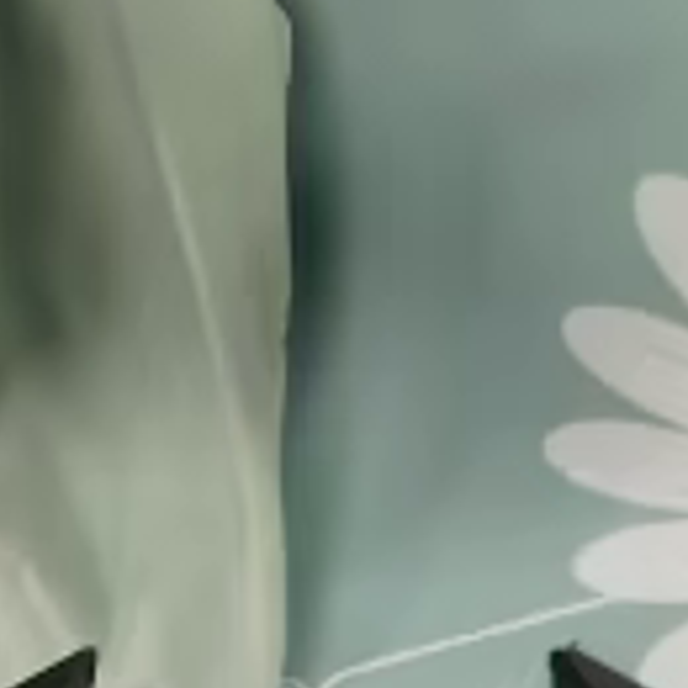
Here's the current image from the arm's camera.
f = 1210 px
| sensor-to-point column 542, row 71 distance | 0.19 metres |
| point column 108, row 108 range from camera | 0.22 metres |
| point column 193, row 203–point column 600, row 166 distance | 0.07 metres |
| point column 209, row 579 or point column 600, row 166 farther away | Point column 209, row 579 |
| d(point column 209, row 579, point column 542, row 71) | 0.12 metres |
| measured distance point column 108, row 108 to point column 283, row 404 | 0.06 metres |
